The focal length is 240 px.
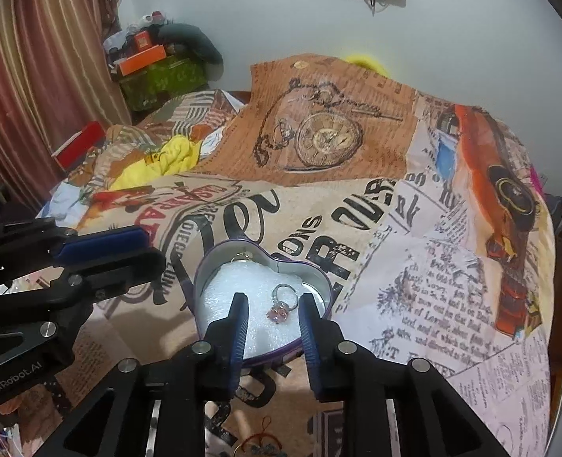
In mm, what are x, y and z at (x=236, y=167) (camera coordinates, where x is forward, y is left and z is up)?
(472, 88, 121)

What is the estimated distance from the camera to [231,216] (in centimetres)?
26.0

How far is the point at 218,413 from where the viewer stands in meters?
0.126

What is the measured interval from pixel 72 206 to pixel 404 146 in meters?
0.858

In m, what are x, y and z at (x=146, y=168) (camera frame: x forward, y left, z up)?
(0.470, 0.294, 0.137)

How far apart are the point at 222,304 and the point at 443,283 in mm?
193

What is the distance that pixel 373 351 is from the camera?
0.157m

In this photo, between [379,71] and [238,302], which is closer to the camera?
[238,302]

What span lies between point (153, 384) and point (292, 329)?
107 mm

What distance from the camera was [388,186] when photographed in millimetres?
274

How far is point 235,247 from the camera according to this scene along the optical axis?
0.637 feet

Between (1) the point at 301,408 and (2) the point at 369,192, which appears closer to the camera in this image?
(1) the point at 301,408

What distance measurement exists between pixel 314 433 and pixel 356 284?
0.411ft

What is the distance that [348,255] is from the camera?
0.210 metres

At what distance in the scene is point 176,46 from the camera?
105.3 cm

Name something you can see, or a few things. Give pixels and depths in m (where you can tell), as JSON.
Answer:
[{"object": "pink stone", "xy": [277, 315], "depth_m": 0.160}, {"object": "printed bedspread", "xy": [416, 257], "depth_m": 0.201}, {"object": "gold ring", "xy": [243, 257]}, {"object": "heart-shaped tin", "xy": [323, 282], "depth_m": 0.172}]

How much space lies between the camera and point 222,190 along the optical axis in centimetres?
38.5
